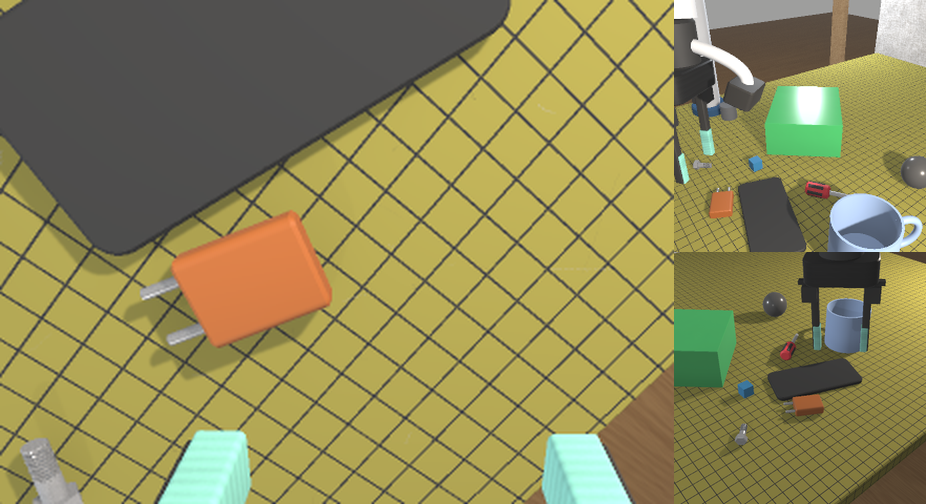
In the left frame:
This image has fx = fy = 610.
the phone side relative to gripper (left/right): Left
the bolt up/down offset (gripper frame): 8.4 cm down
tool tip to the bolt along axis: 9.5 cm
